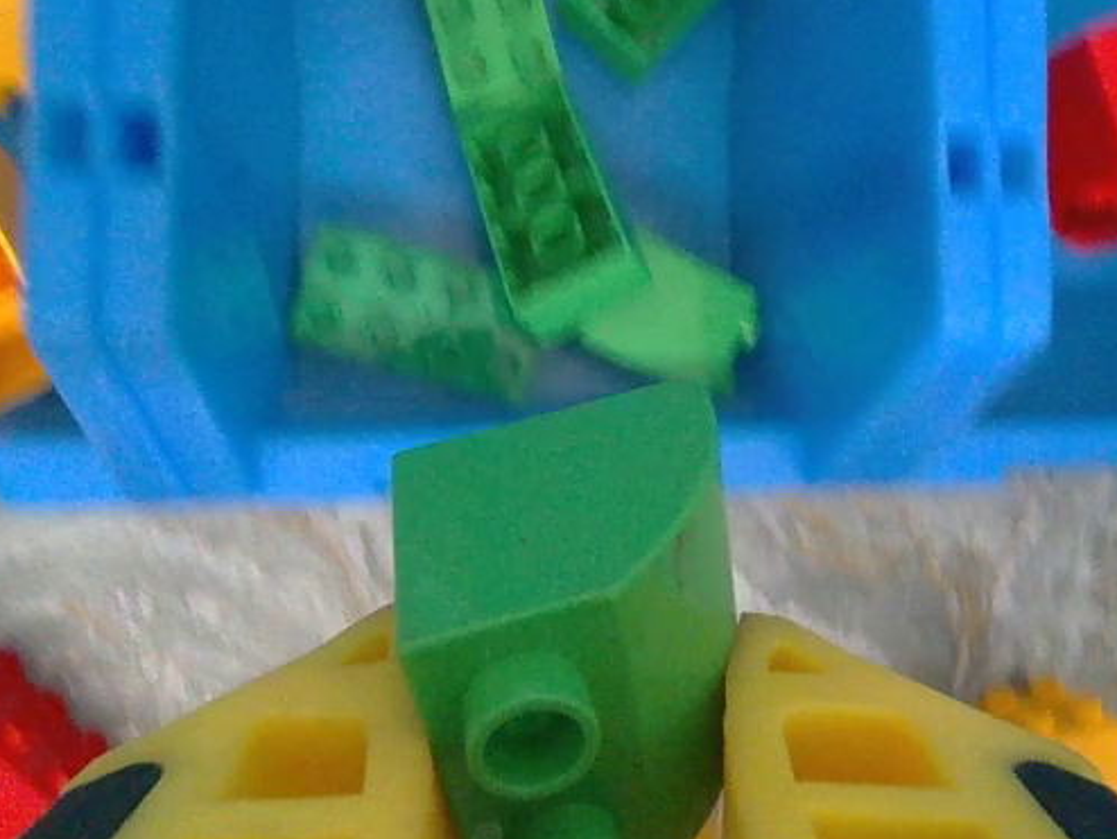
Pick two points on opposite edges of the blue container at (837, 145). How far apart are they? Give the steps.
Physical size ~ 17.3 cm
Opposite edges: (35, 148), (1043, 148)
Apparent size = 1043 - 35 = 1008 px
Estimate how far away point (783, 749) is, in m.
0.065
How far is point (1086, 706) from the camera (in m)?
0.254
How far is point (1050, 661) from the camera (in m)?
0.281
